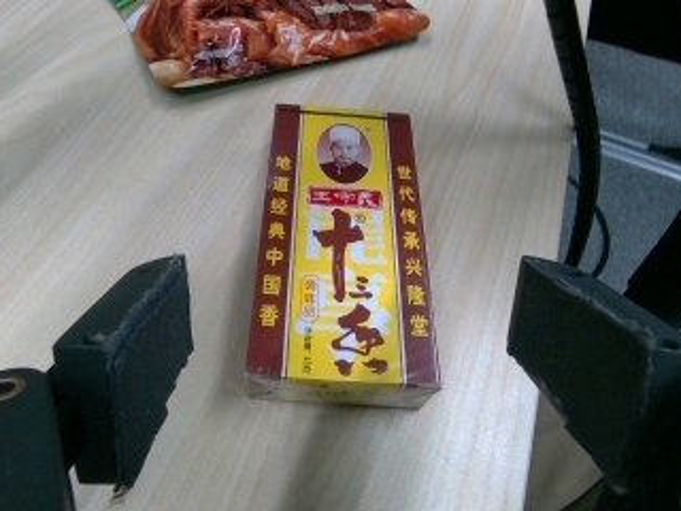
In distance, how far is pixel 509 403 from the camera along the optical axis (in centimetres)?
16.4

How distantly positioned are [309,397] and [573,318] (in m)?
0.088

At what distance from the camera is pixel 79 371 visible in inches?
2.44

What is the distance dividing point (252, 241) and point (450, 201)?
0.297ft

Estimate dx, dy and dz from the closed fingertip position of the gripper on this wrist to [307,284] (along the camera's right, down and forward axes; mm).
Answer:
(-14, 3, 37)

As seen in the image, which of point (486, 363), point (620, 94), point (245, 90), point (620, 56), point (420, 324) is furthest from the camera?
point (620, 56)

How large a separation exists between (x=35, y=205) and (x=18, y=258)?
0.084 feet

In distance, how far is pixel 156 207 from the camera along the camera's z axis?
0.614ft

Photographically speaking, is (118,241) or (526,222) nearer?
(118,241)

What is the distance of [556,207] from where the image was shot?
0.712 feet

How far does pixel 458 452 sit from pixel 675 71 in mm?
1705

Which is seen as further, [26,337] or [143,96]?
[143,96]

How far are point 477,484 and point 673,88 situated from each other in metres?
1.630

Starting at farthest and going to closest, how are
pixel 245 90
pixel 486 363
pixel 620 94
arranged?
1. pixel 620 94
2. pixel 245 90
3. pixel 486 363

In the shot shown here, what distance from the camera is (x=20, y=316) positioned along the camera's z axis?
0.509ft

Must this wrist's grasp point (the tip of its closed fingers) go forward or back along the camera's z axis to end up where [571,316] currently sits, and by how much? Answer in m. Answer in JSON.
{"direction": "back", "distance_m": 0.030}

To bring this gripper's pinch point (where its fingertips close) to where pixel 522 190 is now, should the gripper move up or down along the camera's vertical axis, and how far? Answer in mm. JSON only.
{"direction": "up", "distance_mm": 37}

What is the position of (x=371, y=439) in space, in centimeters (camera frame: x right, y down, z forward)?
(1.0, 6.0, 15.1)

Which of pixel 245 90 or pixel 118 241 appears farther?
pixel 245 90

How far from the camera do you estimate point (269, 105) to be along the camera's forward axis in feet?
0.749

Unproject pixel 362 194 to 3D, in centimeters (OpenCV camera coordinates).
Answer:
(0.8, -2.3, 17.3)

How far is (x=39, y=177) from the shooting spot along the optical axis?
187 mm

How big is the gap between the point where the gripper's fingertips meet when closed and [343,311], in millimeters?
35

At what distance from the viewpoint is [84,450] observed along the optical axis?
6.4cm

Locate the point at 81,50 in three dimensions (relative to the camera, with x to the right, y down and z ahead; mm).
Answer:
(-137, -109, 233)

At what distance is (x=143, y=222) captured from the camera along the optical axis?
182 mm
